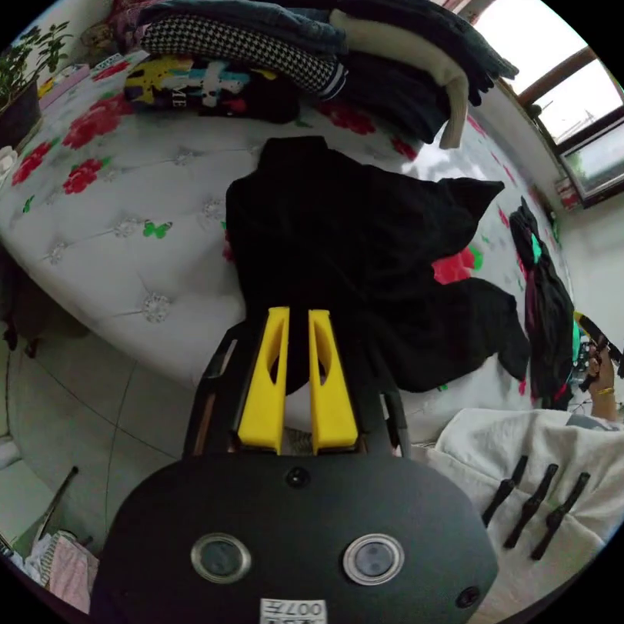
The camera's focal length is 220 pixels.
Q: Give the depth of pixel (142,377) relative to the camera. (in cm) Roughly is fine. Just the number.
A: 89
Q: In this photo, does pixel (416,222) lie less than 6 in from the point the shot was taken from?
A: No.
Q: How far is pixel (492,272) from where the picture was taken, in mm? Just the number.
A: 455
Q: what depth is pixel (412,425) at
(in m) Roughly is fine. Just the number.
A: 0.30
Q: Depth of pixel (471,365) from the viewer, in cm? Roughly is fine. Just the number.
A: 33
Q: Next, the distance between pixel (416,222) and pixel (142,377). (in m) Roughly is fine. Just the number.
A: 1.31
